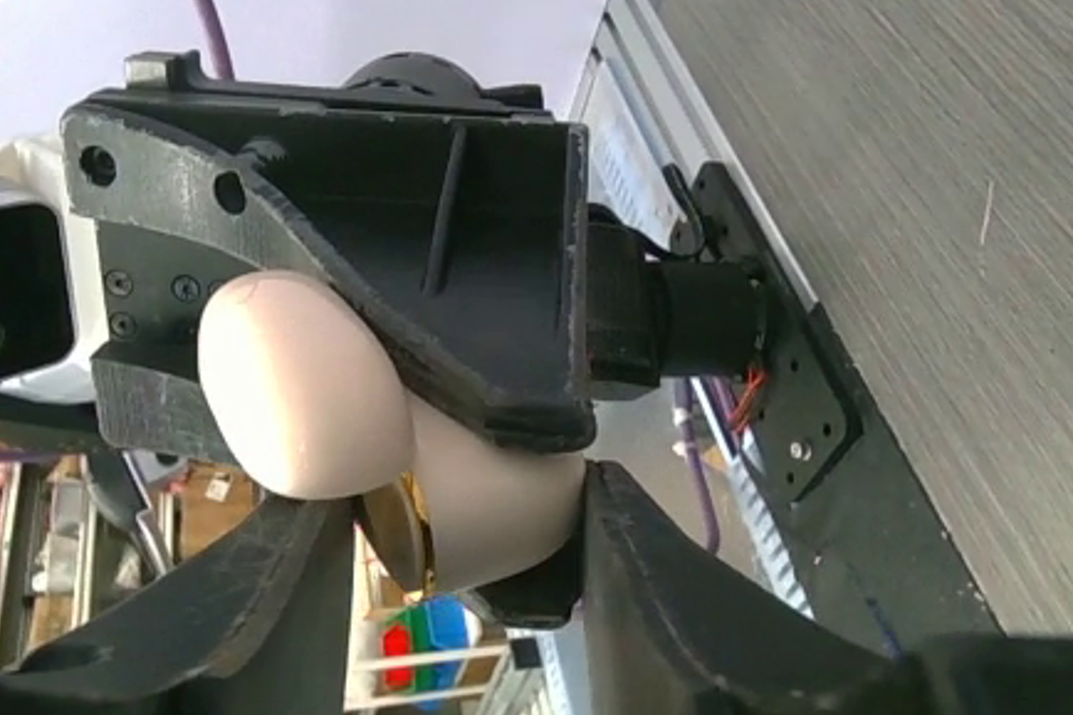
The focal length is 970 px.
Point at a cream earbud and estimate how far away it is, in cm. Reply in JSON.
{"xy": [305, 397], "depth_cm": 11.6}
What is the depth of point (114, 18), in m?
0.639
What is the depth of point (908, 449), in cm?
41.5
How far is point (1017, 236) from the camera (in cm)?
35.9
